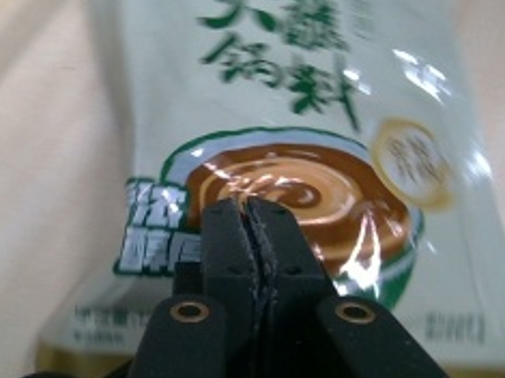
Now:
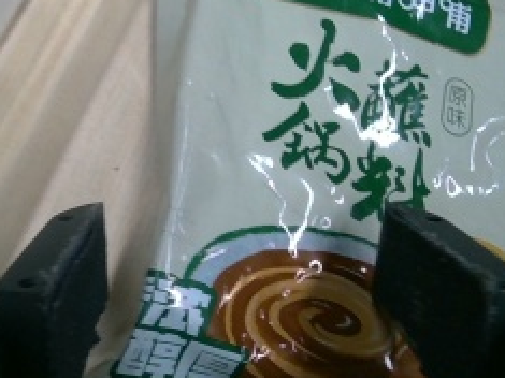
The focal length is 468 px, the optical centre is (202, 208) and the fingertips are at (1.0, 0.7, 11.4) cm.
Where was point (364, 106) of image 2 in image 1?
[283, 25]
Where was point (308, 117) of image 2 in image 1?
[236, 40]
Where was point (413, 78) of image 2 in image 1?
out of view
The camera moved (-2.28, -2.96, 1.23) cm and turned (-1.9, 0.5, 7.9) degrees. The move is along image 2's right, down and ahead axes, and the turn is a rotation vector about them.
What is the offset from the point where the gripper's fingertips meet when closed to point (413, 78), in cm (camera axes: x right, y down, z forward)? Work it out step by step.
Match in image 1: out of view, so can't triangulate
Depth by eye: about 12.9 cm
Right of the camera = (x - centre x) * depth / focal length = (413 - 202) * 12.9 / 468 = 5.8 cm
Down from the camera = (y - centre y) * depth / focal length = (78 - 208) * 12.9 / 468 = -3.6 cm
From the fingertips = (right, down, depth) - fingertips = (5.8, -3.6, 12.9) - (1.0, 0.7, 11.4) = (4.8, -4.3, 1.5) cm
Between the fingers? no
